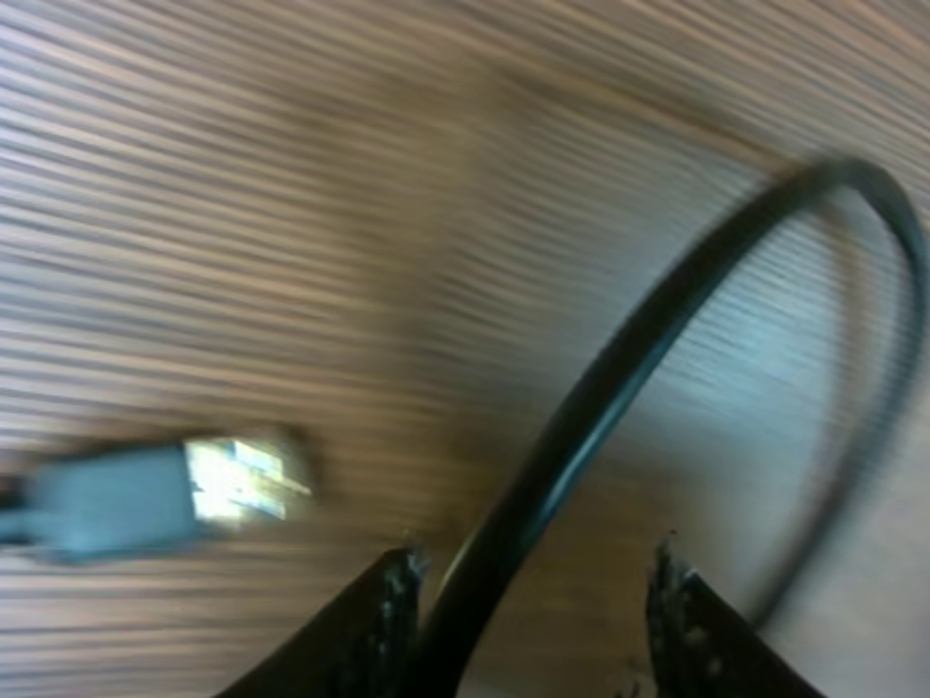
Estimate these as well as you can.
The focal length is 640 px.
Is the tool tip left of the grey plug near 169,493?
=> no
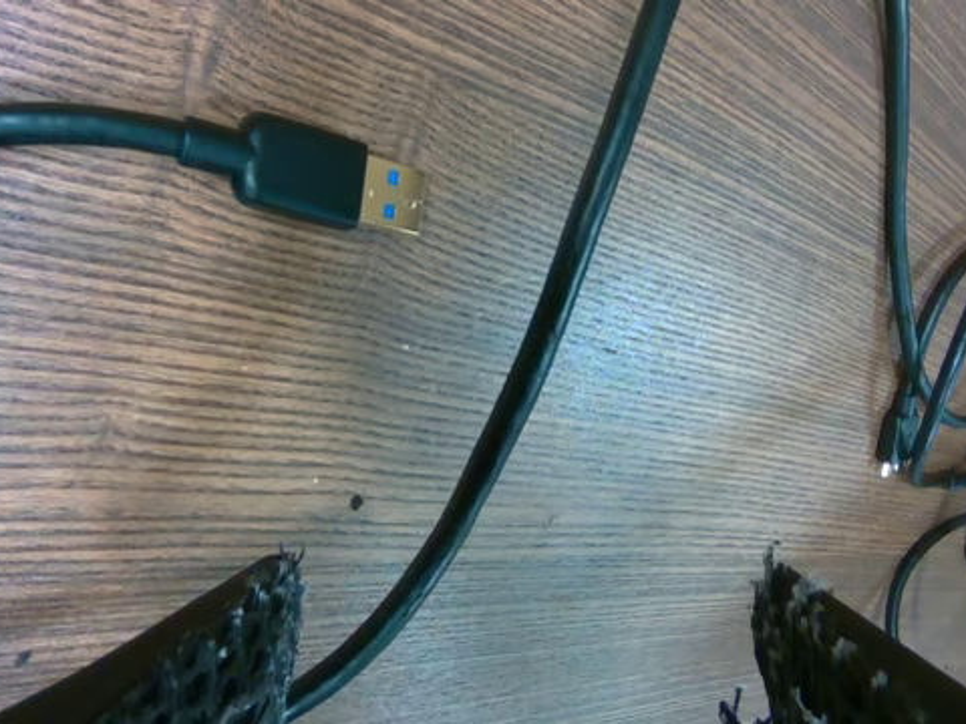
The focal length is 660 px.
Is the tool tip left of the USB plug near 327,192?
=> no
